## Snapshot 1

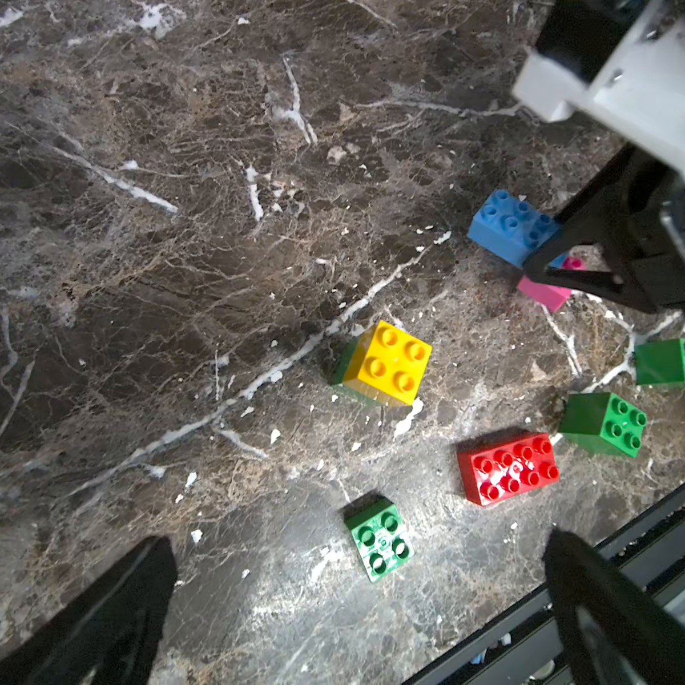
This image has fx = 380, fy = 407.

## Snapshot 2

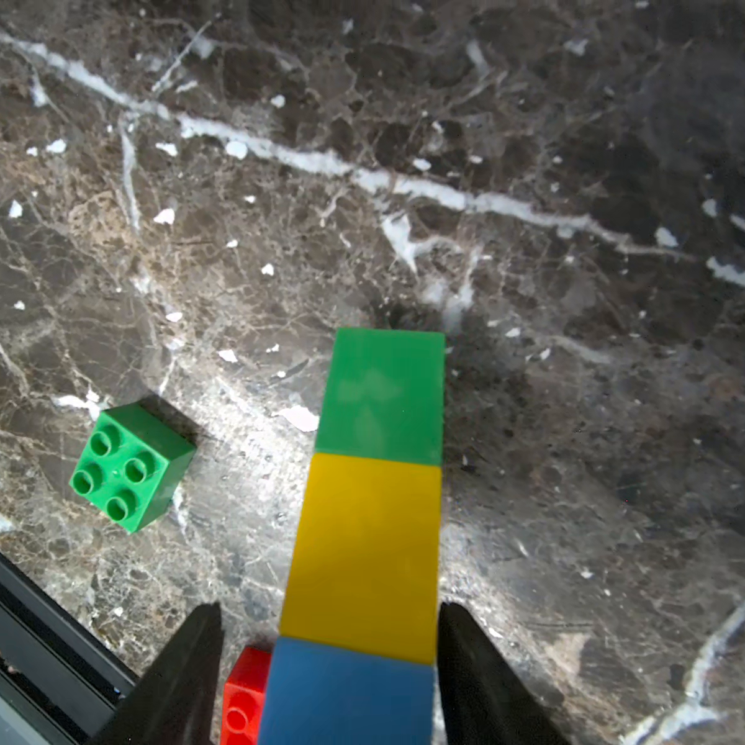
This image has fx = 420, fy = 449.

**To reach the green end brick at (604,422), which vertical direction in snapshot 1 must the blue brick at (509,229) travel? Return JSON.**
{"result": "down"}

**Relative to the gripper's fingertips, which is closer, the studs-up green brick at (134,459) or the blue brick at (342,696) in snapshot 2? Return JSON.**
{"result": "blue brick"}

